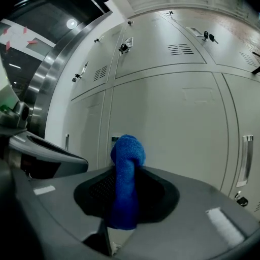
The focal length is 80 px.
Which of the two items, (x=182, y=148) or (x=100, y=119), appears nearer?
(x=182, y=148)

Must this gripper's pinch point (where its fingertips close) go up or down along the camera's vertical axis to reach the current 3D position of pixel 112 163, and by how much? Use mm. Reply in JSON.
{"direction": "down", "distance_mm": 30}

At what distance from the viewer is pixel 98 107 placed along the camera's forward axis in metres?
0.22

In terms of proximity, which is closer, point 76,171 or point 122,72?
point 76,171

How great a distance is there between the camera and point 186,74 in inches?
4.93

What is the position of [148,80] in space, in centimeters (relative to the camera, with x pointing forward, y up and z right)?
(16.2, 11.7, 4.4)

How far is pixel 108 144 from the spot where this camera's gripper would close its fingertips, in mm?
94

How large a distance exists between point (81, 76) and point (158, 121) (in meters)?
0.48

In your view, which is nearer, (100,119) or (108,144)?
(108,144)

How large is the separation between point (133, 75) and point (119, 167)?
0.717 feet

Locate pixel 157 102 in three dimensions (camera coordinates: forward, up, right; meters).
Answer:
(0.148, 0.057, 0.057)

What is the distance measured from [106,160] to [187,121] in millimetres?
197

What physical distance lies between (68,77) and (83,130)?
0.41 meters

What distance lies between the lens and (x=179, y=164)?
117mm

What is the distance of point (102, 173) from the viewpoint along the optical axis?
0.08 m

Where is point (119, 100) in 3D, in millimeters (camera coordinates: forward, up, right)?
(190, 77, -27)

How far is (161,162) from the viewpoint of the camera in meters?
0.13

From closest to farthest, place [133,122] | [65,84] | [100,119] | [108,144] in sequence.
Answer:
[133,122] → [108,144] → [100,119] → [65,84]

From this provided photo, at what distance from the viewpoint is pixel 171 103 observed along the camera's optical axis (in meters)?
0.14

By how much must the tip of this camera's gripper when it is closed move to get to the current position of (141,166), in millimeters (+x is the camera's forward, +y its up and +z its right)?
(-14, 5, 22)

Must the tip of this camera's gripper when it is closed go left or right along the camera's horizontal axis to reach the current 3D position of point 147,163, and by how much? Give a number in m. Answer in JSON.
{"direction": "right", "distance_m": 0.042}

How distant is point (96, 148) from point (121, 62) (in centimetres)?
29.1

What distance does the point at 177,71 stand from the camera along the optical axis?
135mm

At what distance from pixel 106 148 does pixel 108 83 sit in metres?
0.20

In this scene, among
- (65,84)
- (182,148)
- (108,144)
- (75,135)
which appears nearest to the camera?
(182,148)

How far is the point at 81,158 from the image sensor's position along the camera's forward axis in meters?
0.10

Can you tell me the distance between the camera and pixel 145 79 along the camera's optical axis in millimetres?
167
